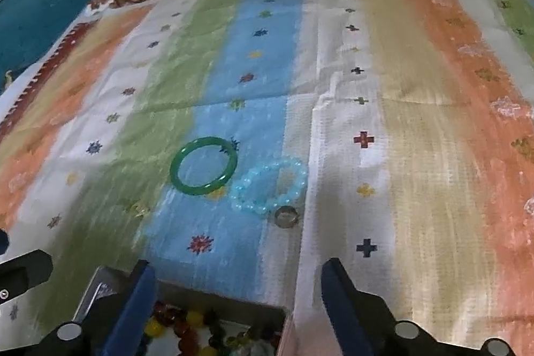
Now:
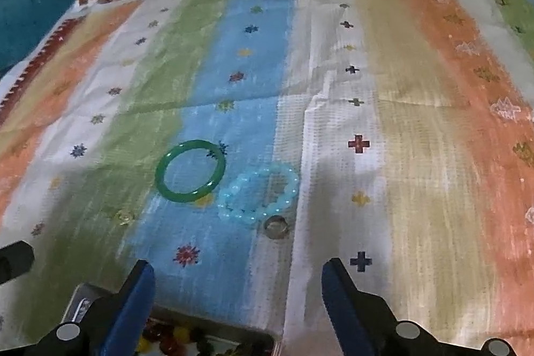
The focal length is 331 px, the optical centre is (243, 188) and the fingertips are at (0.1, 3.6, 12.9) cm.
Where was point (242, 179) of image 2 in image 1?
[253, 172]
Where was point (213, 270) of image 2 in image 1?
[226, 257]
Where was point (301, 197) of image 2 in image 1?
[309, 189]
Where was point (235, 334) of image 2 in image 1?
[247, 317]
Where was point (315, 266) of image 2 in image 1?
[323, 254]
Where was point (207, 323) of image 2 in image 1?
[221, 302]
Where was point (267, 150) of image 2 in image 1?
[277, 145]
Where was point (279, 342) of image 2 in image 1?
[288, 326]
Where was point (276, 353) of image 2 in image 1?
[286, 336]
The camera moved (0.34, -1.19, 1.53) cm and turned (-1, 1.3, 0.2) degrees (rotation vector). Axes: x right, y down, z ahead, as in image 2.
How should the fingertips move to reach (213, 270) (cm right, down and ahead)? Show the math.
In image 1: (226, 257)
Lens distortion: small
Corrected for the turn = (226, 257) rotated by (1, -1.3, -0.2) degrees = (219, 251)
Parallax in y = 251 - 270 = -19 px
Pixels from centre = 251 - 188 = 63 px
Depth = (focal length * move down - pixels from centre * move ahead) / parallax = (331 * (-1.19) - 63 * 1.53) / (-19) = (-393.89 - 96.39) / (-19) = -490.28 / (-19) = 25.8 cm
Right of the camera ~ -2.4 cm
Down from the camera ~ 6.6 cm
Offset = (right, down, depth) - fingertips = (-2.4, 6.6, 25.8) - (0.1, 3.6, 12.9) = (-2.5, 3.0, 12.9) cm
Between the fingers? no
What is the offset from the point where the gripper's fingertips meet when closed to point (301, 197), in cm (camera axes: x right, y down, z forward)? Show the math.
In image 1: (309, 189)
Lens distortion: small
Corrected for the turn = (309, 189) rotated by (1, -1.3, -0.2) degrees = (301, 183)
Parallax in y = 183 - 197 = -14 px
Pixels from centre = 183 - 188 = -5 px
Depth = (focal length * move down - pixels from centre * move ahead) / parallax = (331 * (-1.19) - (-5) * 1.53) / (-14) = (-393.89 - (-7.65)) / (-14) = -386.24 / (-14) = 27.6 cm
Right of the camera = (x - centre x) * depth / focal length = (301 - 243) * 27.6 / 331 = 4.8 cm
Down from the camera = (y - centre y) * depth / focal length = (197 - 188) * 27.6 / 331 = 0.8 cm
Offset = (right, down, depth) - fingertips = (4.8, 0.8, 27.6) - (0.1, 3.6, 12.9) = (4.7, -2.8, 14.7) cm
Between the fingers? no
